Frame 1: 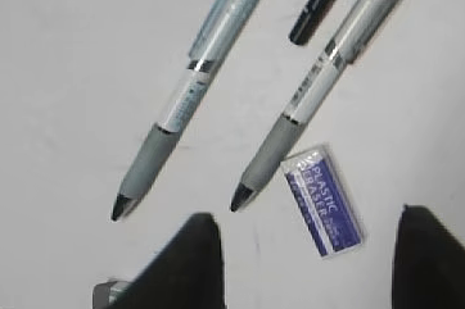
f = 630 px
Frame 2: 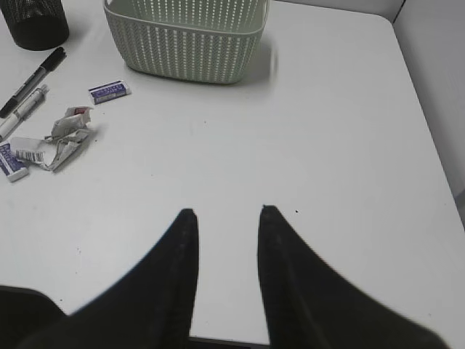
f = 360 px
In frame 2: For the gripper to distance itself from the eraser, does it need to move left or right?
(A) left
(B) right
(B)
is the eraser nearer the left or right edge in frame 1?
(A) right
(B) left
(A)
